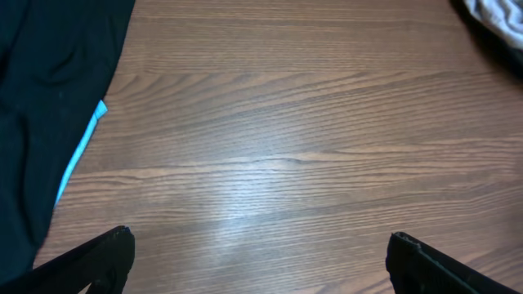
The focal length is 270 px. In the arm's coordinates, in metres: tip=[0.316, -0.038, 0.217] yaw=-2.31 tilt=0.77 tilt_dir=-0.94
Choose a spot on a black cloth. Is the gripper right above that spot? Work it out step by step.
Black cloth: at (62, 35)
Where the gripper would land: (222, 232)
Gap right in the image ≈ -0.210 m
Gap up in the image ≈ 0.228 m
Image right, in the arm's axes = (cos(yaw), sin(yaw)) = (cos(-2.31), sin(-2.31)) = (-0.674, -0.739)
Image up, in the arm's axes = (-sin(yaw), cos(yaw)) = (0.739, -0.674)
Move = gap right · image right + gap up · image up = -0.210 · (-0.674, -0.739) + 0.228 · (0.739, -0.674) = (0.310, 0.002) m
Target = tip + move = (0.316, -0.038) + (0.310, 0.002) = (0.626, -0.036) m
Distance to move = √(0.310² + 0.002²) = 0.310 m
Lined up (within 0.02 m)? 0.310 ≥ 0.02, so no
